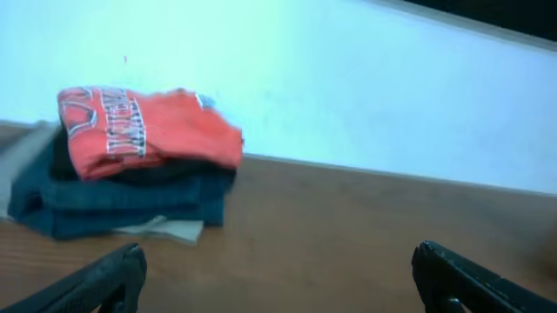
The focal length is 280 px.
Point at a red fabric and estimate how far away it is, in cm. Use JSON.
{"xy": [132, 129], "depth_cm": 35.8}
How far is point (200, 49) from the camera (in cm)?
54.3
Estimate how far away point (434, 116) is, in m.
0.67
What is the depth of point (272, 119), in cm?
62.2
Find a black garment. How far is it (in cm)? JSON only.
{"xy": [145, 176], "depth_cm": 36.1}
